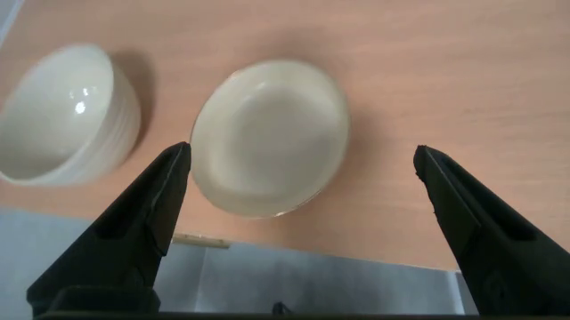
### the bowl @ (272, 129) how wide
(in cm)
approximately 14.2 cm

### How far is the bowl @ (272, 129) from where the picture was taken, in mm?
approximately 278 mm

